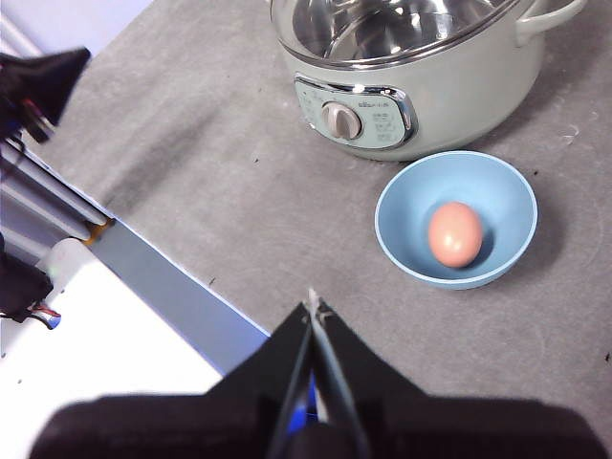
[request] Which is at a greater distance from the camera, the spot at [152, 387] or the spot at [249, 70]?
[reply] the spot at [249, 70]
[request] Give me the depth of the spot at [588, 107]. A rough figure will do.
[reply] around 408 mm
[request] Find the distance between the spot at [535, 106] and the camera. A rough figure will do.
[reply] around 428 mm
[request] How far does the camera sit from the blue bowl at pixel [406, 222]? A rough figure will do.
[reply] around 385 mm
